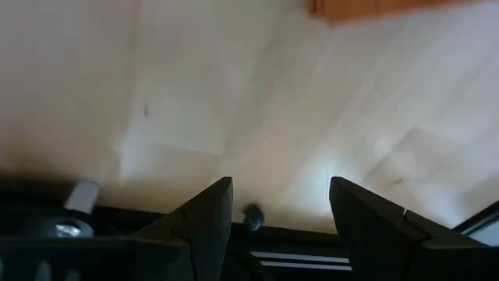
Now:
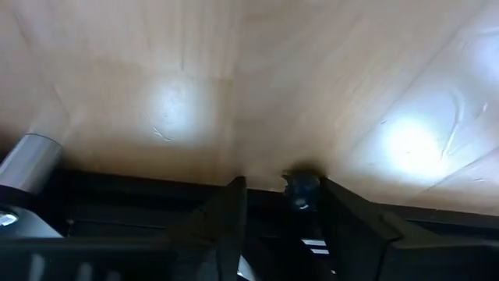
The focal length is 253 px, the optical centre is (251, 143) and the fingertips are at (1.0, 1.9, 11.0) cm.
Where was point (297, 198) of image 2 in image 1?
[250, 224]
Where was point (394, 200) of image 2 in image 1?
[304, 227]
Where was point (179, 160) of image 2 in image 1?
[176, 197]
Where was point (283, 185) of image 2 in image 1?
[242, 217]
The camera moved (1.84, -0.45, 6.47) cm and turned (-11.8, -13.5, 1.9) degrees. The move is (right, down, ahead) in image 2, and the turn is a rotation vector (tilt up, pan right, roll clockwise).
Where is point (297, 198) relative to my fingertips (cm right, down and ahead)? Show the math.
Same point in image 1: (250, 224)
Lens distortion: small
With the camera's turn undone = (250, 224) rotated by (11.8, 13.5, -1.9) degrees = (311, 170)
Parallax in y = 170 - 198 = -28 px
Pixels from centre = 170 - 143 = 27 px
Depth = (focal length · move down - pixels from centre · move ahead) / parallax = (253 · (-0.45) - 27 · 6.47) / (-28) = (-113.85 - 174.69) / (-28) = -288.54 / (-28) = 10.3 cm
Right of the camera = (x - centre x) · depth / focal length = (297 - 251) · 10.3 / 253 = 1.9 cm
Down from the camera = (y - centre y) · depth / focal length = (198 - 143) · 10.3 / 253 = 2.2 cm
Offset = (right, down, depth) - fingertips = (1.9, 2.2, 10.3) - (1.0, 1.9, 11.0) = (0.9, 0.3, -0.7) cm
Is that point where the fingertips would close? yes
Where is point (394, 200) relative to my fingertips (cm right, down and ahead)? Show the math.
Same point in image 1: (304, 227)
Lens distortion: small
With the camera's turn undone = (304, 227) rotated by (11.8, 13.5, -1.9) degrees = (369, 173)
Parallax in y = 173 - 200 = -27 px
Pixels from centre = 173 - 143 = 30 px
Depth = (focal length · move down - pixels from centre · move ahead) / parallax = (253 · (-0.45) - 30 · 6.47) / (-27) = (-113.85 - 194.1) / (-27) = -307.95 / (-27) = 11.4 cm
Right of the camera = (x - centre x) · depth / focal length = (394 - 251) · 11.4 / 253 = 6.4 cm
Down from the camera = (y - centre y) · depth / focal length = (200 - 143) · 11.4 / 253 = 2.6 cm
Offset = (right, down, depth) - fingertips = (6.4, 2.6, 11.4) - (1.0, 1.9, 11.0) = (5.4, 0.7, 0.4) cm
Is that point where the fingertips would close? no
